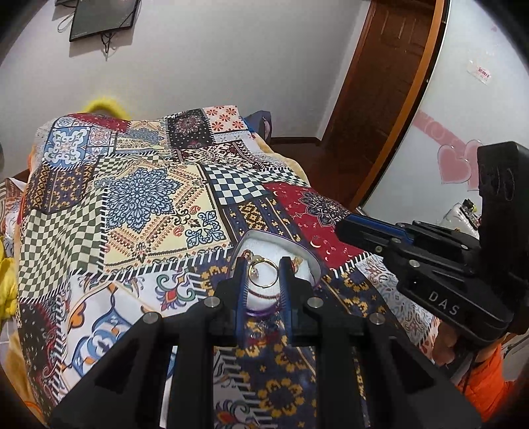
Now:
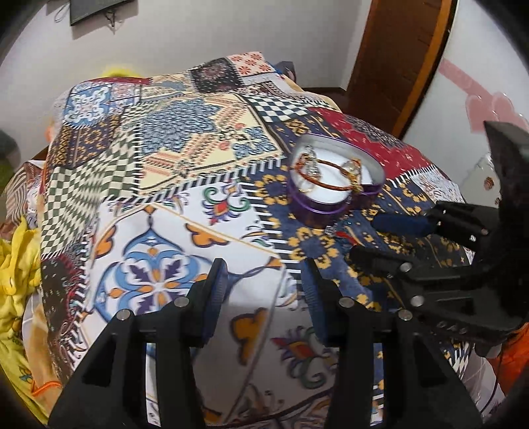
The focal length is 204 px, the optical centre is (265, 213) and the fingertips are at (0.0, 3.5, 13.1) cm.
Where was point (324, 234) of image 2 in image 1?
[257, 327]
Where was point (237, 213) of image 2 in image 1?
[183, 302]
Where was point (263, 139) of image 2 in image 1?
[215, 225]
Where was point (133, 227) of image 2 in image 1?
[99, 305]
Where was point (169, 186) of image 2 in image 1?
[128, 267]
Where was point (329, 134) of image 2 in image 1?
[279, 220]
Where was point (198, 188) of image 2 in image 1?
[152, 275]
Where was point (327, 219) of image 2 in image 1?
[258, 317]
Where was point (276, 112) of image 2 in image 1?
[233, 192]
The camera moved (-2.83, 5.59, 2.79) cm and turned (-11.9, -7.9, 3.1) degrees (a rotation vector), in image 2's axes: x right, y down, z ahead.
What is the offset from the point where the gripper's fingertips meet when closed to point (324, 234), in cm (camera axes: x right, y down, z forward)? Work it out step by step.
In image 1: (257, 327)
Lens distortion: too large to triangulate
Depth by eye ≈ 17.2 cm
Right of the camera ≈ 5.2 cm
Down from the camera ≈ 1.8 cm
Offset = (right, down, depth) − fingertips = (5.2, 1.8, 17.2) − (0.0, 3.5, 13.1) = (5.2, -1.7, 4.1) cm
Between the fingers? no
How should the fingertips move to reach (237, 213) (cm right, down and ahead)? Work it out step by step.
In image 1: (183, 302)
Lens distortion: too large to triangulate
Depth by eye ≈ 18.2 cm
Right of the camera = (x − centre x) × depth ÷ focal length = (237 − 265) × 18.2 ÷ 204 = -2.5 cm
Down from the camera = (y − centre y) × depth ÷ focal length = (213 − 213) × 18.2 ÷ 204 = 0.0 cm
Offset = (right, down, depth) − fingertips = (-2.5, 0.0, 18.2) − (0.0, 3.5, 13.1) = (-2.5, -3.5, 5.1) cm
Between the fingers? no
